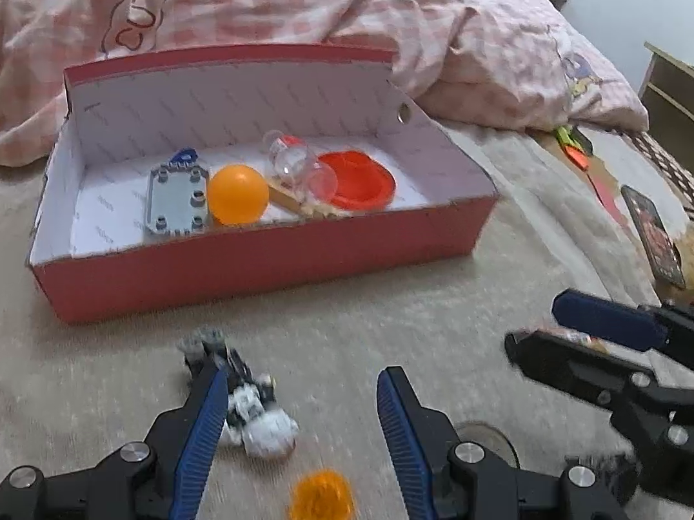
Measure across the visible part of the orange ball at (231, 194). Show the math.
Real size ~ 3.8 cm
Edge pixels: (207, 194), (268, 194)
Size in the image = 268 - 207 = 61 px
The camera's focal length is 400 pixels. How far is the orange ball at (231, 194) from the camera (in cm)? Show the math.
Depth = focal length * real size / size in the image = 400 * 3.8 / 61 = 24.9 cm
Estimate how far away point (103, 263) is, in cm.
17.2
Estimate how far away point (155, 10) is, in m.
0.304
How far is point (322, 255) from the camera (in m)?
0.218
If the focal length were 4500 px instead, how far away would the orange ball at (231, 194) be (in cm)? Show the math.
Depth = focal length * real size / size in the image = 4500 * 3.8 / 61 = 280.3 cm
